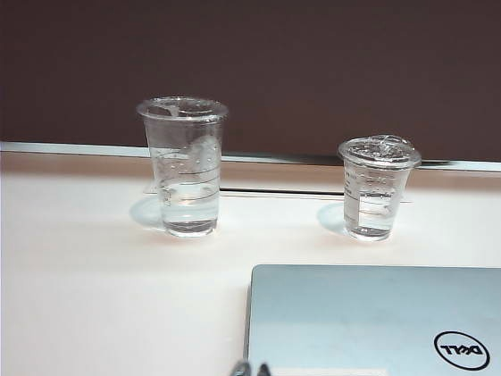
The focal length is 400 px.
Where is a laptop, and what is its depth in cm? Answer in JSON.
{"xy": [471, 343], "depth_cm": 32.2}
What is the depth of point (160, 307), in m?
0.368
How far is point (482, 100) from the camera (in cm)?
68.6
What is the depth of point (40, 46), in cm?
62.0
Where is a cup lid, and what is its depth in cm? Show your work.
Pixel: (389, 152)
Endpoints: (338, 152), (418, 152)
Size in pixels = 418 − 338 = 80 px
Real size ≈ 9.5 cm
Distance from the camera = focal length × real size ÷ size in pixels = 400 × 9.5 ÷ 80 = 47.5 cm
